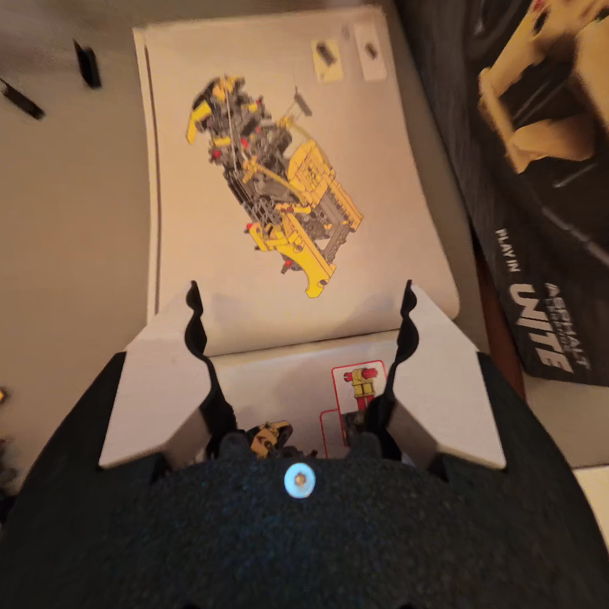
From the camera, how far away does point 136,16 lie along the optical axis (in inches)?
8.19

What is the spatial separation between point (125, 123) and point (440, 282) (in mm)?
265

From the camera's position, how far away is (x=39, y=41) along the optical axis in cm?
20.3

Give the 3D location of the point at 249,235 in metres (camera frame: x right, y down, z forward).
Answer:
(-0.038, -0.048, 0.178)

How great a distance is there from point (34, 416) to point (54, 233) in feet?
0.411

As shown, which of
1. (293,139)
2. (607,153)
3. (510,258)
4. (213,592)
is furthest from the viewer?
(293,139)

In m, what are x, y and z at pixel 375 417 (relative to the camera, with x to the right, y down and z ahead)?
(0.042, 0.067, 0.151)

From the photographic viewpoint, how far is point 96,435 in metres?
0.061

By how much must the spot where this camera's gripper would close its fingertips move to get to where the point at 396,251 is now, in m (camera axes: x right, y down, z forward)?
(0.066, -0.023, 0.028)

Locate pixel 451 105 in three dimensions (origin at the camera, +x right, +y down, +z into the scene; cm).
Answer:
(10.5, -14.2, 18.2)

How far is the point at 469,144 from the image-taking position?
17.6cm

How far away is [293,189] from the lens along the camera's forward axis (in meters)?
0.181

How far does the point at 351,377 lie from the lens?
154mm

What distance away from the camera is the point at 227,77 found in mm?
201

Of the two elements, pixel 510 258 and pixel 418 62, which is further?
pixel 418 62

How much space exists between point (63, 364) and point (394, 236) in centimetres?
24.4

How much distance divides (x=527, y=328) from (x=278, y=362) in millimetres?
163

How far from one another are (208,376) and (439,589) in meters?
0.065

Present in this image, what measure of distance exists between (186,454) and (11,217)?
24.0 cm

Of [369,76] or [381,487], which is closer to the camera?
[381,487]

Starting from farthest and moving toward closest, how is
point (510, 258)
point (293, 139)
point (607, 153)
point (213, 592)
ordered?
point (293, 139)
point (510, 258)
point (607, 153)
point (213, 592)

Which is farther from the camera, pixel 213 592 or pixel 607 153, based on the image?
pixel 607 153

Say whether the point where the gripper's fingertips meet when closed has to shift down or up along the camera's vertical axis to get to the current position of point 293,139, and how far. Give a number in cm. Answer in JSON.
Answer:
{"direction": "up", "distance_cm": 11.0}

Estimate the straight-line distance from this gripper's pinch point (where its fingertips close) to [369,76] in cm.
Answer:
18.3

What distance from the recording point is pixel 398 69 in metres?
0.208

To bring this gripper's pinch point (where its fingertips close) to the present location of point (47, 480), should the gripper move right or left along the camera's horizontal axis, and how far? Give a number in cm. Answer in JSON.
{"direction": "left", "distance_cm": 5.3}

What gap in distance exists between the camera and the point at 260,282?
0.171 meters
